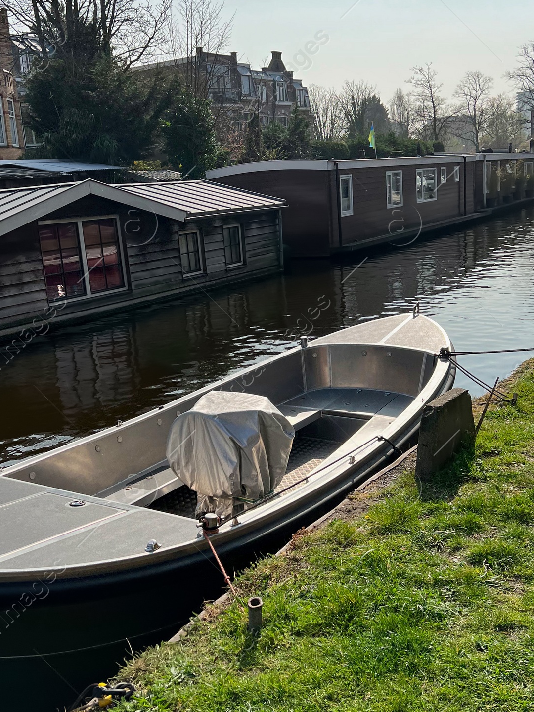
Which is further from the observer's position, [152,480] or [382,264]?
[382,264]

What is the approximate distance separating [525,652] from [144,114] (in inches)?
1183

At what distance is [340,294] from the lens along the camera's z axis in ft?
70.1

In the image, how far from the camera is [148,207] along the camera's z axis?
63.9 feet

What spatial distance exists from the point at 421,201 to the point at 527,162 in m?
18.3

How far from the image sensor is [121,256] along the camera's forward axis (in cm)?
2011

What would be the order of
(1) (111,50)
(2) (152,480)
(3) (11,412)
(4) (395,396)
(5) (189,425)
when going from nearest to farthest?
(5) (189,425), (2) (152,480), (4) (395,396), (3) (11,412), (1) (111,50)

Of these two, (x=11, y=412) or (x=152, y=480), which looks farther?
(x=11, y=412)

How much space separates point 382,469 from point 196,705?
4.17 metres

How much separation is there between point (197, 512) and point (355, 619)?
232 cm

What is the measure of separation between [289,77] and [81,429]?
196 ft

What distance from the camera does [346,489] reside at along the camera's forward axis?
7273mm

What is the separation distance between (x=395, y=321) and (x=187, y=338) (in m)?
6.54

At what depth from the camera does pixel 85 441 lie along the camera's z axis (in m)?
7.54

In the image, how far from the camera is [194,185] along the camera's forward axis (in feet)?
78.7

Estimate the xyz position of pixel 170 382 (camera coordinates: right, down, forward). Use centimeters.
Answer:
(-181, 51, 1384)

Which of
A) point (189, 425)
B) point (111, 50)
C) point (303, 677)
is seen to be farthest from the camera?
point (111, 50)

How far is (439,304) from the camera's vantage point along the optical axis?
64.2ft

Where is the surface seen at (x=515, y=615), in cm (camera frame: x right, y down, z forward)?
(147, 153, 434)

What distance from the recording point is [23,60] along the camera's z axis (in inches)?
1942

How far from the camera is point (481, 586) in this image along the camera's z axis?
478 cm

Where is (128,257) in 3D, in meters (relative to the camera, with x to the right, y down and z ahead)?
(-3.81, -2.73, 20.25)
